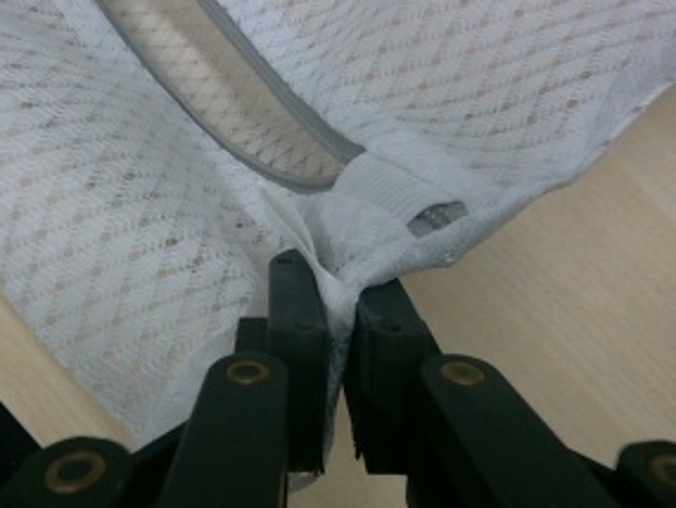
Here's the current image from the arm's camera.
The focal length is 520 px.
If you measured straight from the point at 281,105 to the point at 8,141 with a ruler, what would you get (cm)? Number only.
7.8
Give the depth of the point at 454,288 relative to the camera. (Unit: cm) Number only.
15.9
What's the distance to the point at 8,141 from the camera position (cm)? Number only.
12.2
How far is the point at 613,423 from where the picture was taken (cm)? Number only.
16.4
The point at 281,105 is less than 8.3 cm from camera, true? (Y/N)
N.
Is the point at 660,324 at less than 30 cm from the camera? (Y/N)
Y.
